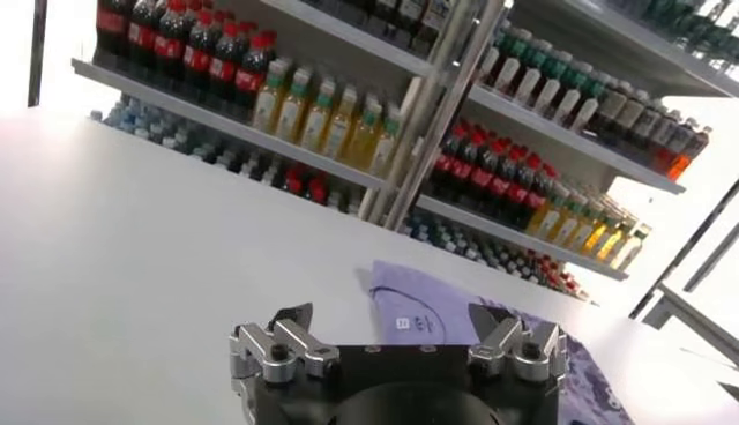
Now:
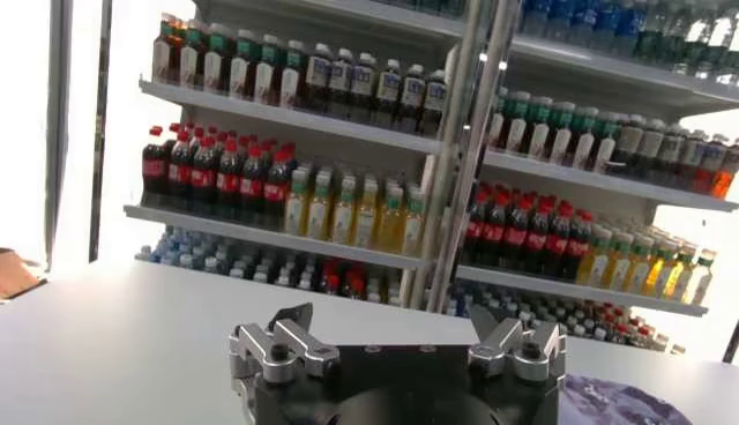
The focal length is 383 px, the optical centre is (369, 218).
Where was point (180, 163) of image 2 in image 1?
[143, 24]
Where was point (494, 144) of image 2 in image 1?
[483, 80]
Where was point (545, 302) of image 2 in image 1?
[492, 244]
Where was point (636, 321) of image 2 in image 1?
[566, 276]
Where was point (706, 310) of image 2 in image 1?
[627, 276]
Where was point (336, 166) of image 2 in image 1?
[317, 68]
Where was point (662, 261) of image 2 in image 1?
[604, 227]
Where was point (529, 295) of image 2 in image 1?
[480, 235]
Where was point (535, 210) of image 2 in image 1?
[505, 156]
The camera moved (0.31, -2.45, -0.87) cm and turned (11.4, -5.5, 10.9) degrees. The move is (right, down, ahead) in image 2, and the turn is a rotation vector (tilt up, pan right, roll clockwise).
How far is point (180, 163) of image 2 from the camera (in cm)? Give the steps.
Match in image 1: (143, 24)
Lens distortion: small
With the camera's turn undone = (143, 24) rotated by (-11.4, 5.5, -10.9) degrees = (180, 155)
Shift in y = 155 - 163 = -8 px, too small to triangulate
Estimated depth: about 110.1 cm
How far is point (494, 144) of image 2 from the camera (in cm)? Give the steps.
Match in image 1: (483, 80)
Lens distortion: small
With the camera's turn undone = (483, 80) rotated by (-11.4, 5.5, -10.9) degrees = (496, 137)
Shift in y = 137 - 144 = -7 px, too small to triangulate
Estimated depth: about 117.7 cm
